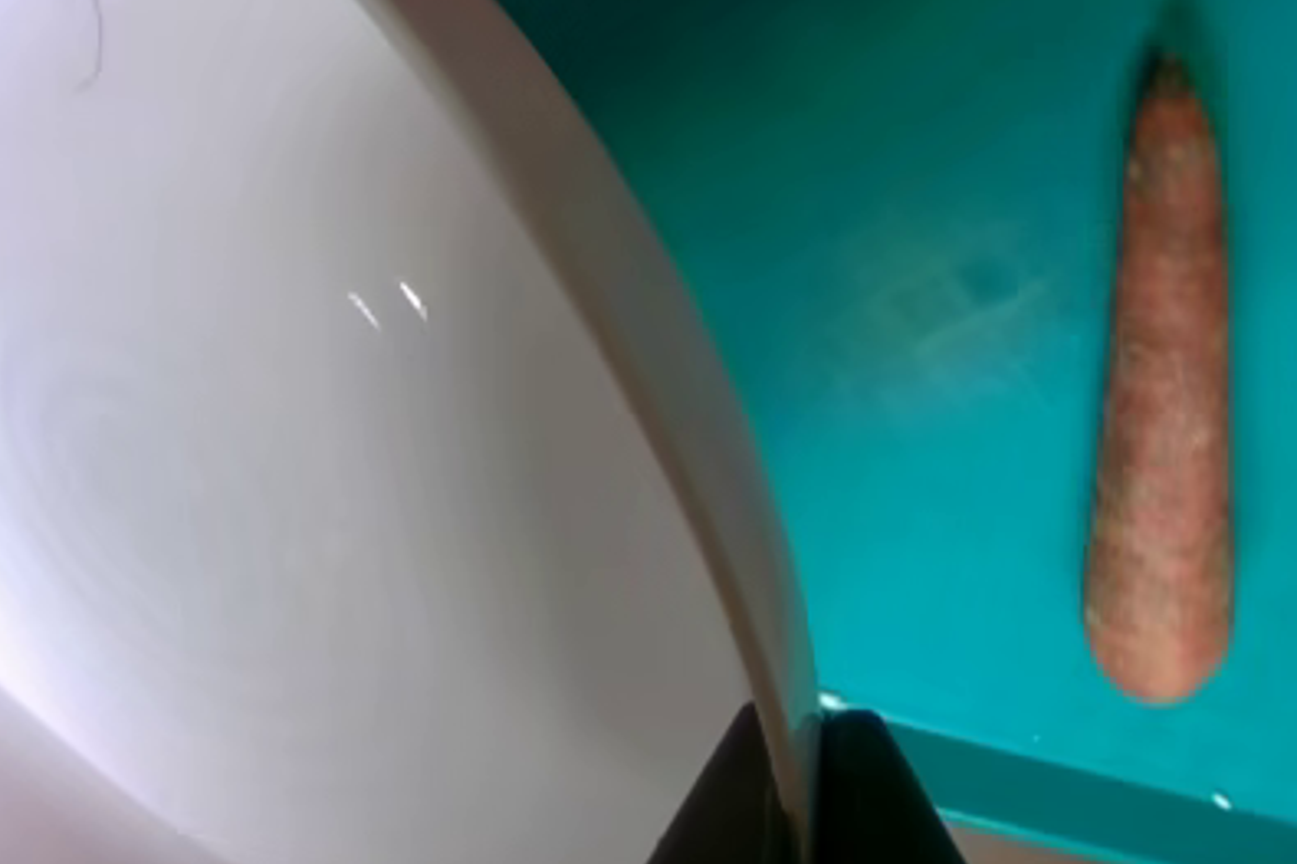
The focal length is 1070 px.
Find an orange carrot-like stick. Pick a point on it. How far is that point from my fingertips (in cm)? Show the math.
Where the fingertips would meet: at (801, 755), depth: about 9.5 cm
Orange carrot-like stick: at (1160, 504), depth: about 18.1 cm
Ahead = object depth - fingertip depth = 18.1 - 9.5 = 8.6 cm
Right of the fingertips: about 6.0 cm
Down from the fingertips: about -1.2 cm
Straight-line distance = sqrt(ahead^2 + right^2 + down^2) = sqrt(8.6^2 + 6.0^2 + (-1.2)^2) = 10.6 cm
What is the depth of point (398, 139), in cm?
9.4
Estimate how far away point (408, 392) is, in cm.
10.8
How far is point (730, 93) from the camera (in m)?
0.180
